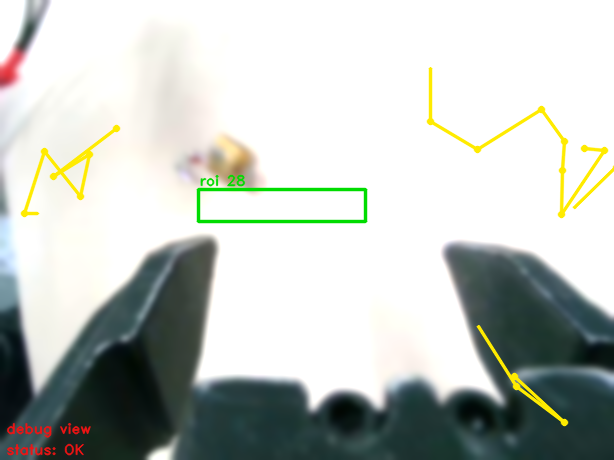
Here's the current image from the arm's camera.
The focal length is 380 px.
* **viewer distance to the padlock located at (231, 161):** 8 in.
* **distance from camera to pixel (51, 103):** 12 in.
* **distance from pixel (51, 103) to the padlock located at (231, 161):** 8 in.
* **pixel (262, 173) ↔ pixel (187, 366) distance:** 6 in.
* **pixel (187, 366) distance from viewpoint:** 3 in.
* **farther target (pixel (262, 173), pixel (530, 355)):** Pixel (262, 173).
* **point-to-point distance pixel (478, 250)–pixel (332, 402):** 2 in.
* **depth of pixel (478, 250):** 3 in.
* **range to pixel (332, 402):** 2 in.
